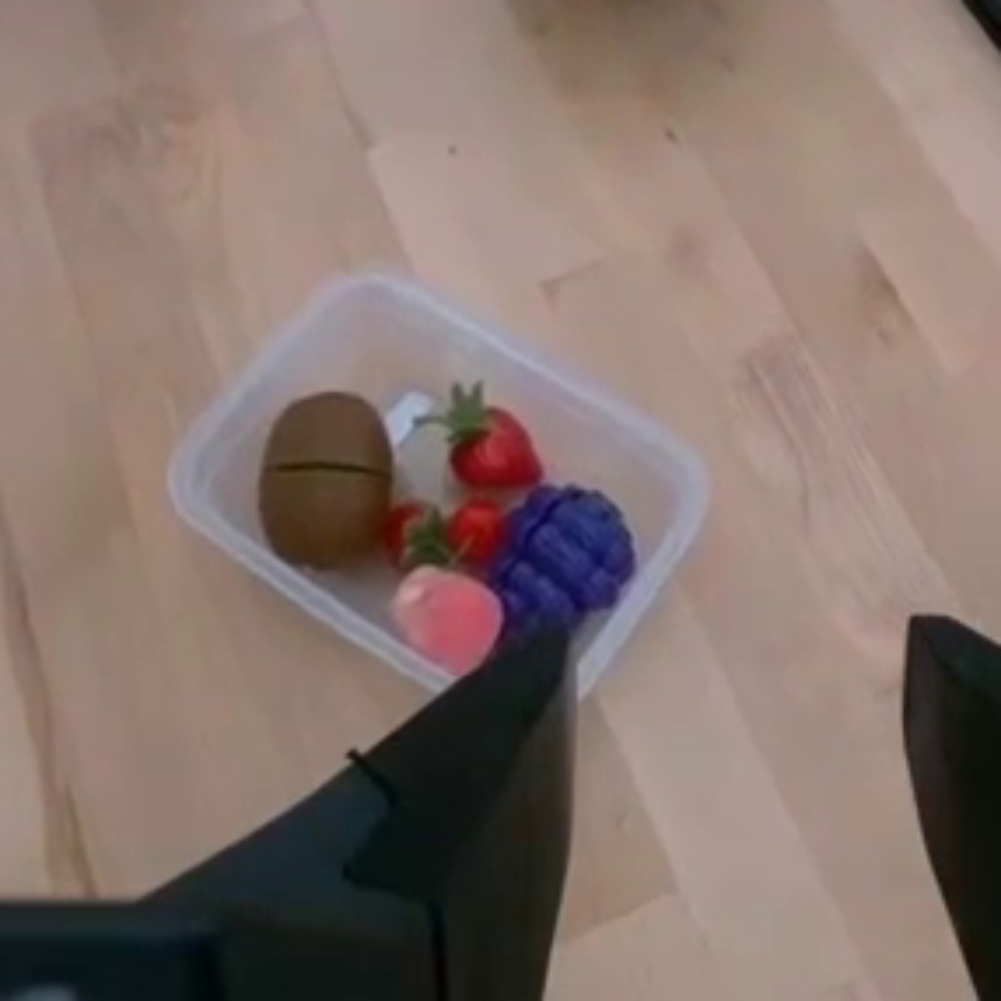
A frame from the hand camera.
The brown round toy fruit at (327, 474) stays where it is. Does the red toy strawberry at (491, 446) need to be moved left or right to reach it?
A. left B. right
Answer: A
Is the width of the brown round toy fruit at (327, 474) greater than 100 millimeters?
A. No B. Yes
Answer: A
Is the red toy strawberry at (491, 446) located up or down from the pink toy fruit at (442, 614), as seen in the picture?
A. down B. up
Answer: B
If the brown round toy fruit at (327, 474) marks the destination, how far should the pink toy fruit at (442, 614) travel left/right, up/down and forward/back as the camera sees it?
A. left: 45 millimeters / up: 47 millimeters / forward: 21 millimeters B. right: 45 millimeters / down: 47 millimeters / forward: 21 millimeters C. right: 45 millimeters / up: 47 millimeters / forward: 21 millimeters D. left: 45 millimeters / down: 47 millimeters / forward: 21 millimeters
Answer: A
